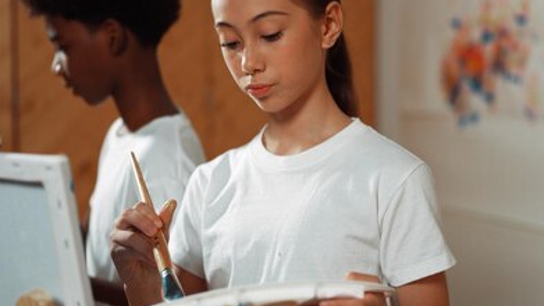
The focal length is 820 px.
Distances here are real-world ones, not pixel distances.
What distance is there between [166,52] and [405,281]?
8.27 feet

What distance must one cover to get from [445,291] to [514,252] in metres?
2.04

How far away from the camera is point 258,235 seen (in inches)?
37.9

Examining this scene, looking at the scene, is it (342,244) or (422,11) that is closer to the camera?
(342,244)

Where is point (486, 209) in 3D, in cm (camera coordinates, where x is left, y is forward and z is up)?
(-79, 300, -21)

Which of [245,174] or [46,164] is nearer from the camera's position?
[46,164]

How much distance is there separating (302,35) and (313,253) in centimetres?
25

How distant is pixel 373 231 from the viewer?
0.91m

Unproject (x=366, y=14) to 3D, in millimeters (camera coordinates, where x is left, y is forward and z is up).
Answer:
(-428, 3702, 626)

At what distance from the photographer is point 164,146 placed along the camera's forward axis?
131 centimetres

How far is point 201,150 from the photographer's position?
52.8 inches

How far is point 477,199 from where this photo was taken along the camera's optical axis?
3.05 meters

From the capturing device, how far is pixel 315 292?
0.74 m

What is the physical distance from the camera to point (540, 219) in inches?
106

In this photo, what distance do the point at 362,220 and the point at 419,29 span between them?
2.65 meters

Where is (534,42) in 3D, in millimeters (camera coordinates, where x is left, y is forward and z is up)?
(-889, 2737, 374)

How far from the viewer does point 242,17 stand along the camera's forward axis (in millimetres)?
917

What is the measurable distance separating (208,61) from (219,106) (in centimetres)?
19

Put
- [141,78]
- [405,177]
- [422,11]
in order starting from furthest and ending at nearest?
[422,11]
[141,78]
[405,177]

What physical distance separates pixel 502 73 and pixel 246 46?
2191 millimetres

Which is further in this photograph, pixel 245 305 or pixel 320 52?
pixel 320 52

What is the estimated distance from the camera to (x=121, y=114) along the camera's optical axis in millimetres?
1426

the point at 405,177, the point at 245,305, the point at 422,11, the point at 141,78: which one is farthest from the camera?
the point at 422,11
